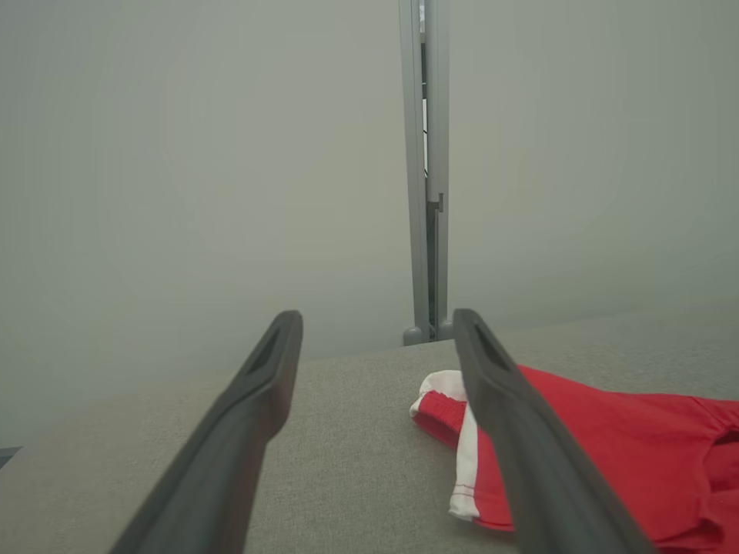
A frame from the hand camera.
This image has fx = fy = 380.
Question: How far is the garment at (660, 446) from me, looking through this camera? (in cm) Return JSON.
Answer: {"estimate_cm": 23.5}

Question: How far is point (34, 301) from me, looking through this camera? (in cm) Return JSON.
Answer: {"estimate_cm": 68.6}

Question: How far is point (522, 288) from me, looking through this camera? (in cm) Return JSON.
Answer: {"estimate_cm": 77.0}

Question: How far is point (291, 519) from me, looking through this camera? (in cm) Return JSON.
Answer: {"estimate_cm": 25.8}

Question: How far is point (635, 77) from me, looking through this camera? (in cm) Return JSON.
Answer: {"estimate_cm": 63.0}

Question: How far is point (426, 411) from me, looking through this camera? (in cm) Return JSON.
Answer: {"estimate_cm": 30.0}

